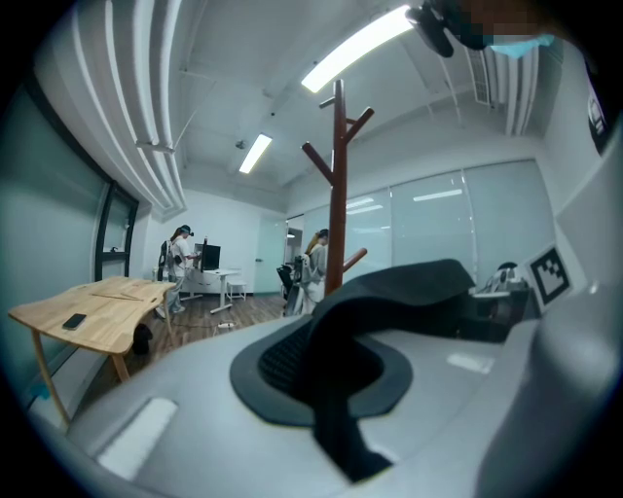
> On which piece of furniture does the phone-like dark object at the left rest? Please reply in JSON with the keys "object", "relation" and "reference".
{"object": "phone-like dark object", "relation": "on", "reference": "wooden table"}
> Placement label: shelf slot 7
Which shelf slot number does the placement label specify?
The placement label specifies shelf slot 7.
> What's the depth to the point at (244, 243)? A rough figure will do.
~3.9 metres
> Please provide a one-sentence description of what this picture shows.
The picture shows a fisheye view of a white-walled room with a brown branched stand, a black object on a grey surface in the foreground, a wooden table on the left, and people in the background.
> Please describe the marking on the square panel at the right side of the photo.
The panel bears a blocky black-and-white pattern resembling a fiducial marker.
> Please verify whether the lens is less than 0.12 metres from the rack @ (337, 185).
No
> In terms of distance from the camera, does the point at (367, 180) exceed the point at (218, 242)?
No
